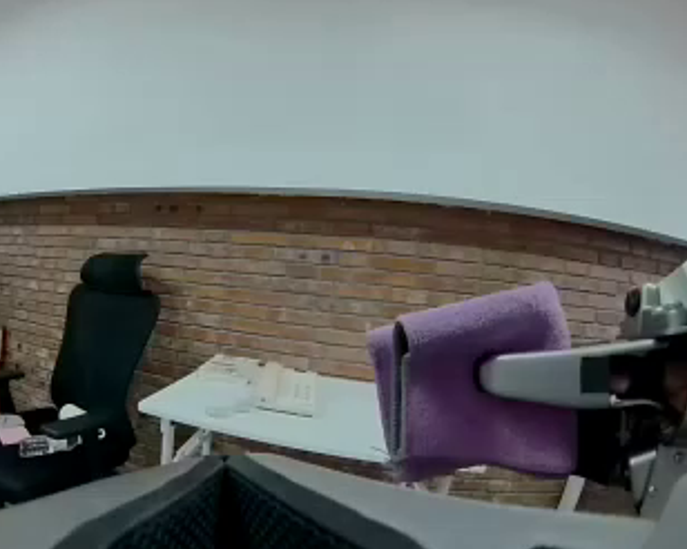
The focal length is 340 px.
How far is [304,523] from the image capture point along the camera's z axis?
0.223 feet

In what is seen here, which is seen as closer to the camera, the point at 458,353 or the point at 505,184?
the point at 458,353

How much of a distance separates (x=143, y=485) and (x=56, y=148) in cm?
179.1

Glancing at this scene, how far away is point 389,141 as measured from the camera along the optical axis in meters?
1.220

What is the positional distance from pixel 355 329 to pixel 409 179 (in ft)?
1.877

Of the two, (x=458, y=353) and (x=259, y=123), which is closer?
(x=458, y=353)

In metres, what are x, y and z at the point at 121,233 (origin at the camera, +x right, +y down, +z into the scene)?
(-0.978, -0.204, 1.284)

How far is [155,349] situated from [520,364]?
1.409 metres

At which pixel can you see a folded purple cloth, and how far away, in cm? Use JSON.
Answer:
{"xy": [465, 376], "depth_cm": 21.1}

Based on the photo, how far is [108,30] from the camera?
47.41 inches

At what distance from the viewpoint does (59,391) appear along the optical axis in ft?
3.256

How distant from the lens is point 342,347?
1.303 m

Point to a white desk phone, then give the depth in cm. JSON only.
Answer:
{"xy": [282, 384], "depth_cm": 91.6}

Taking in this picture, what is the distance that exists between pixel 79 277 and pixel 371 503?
67.39 inches

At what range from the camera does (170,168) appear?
3.854 ft

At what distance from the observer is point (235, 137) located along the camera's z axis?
47.05 inches

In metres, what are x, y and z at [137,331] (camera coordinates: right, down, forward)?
(-0.718, 0.205, 1.026)

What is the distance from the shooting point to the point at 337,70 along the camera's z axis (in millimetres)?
1229

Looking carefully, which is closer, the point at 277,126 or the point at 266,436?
the point at 266,436
